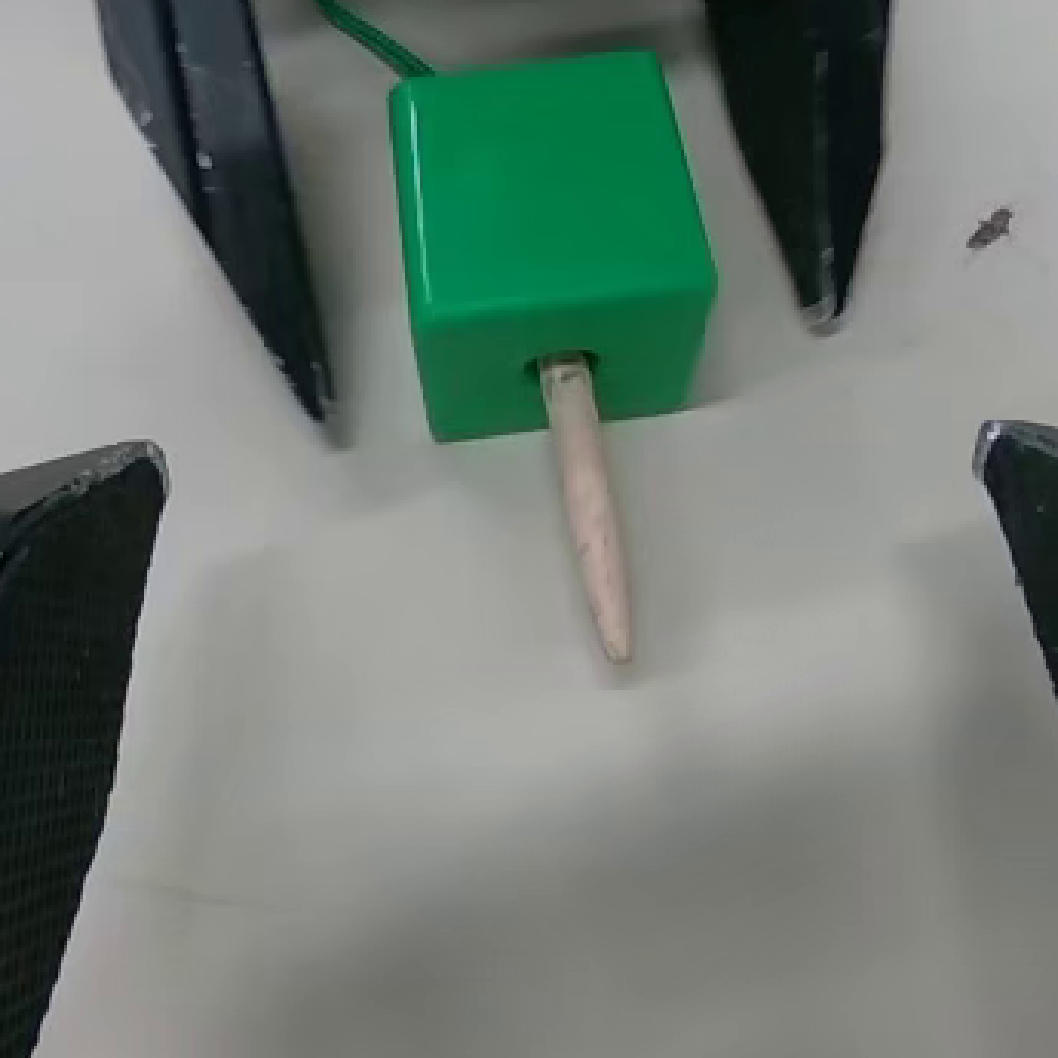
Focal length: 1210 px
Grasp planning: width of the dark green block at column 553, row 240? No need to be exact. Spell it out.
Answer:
three centimetres
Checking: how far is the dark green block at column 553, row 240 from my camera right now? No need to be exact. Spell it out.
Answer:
eleven centimetres
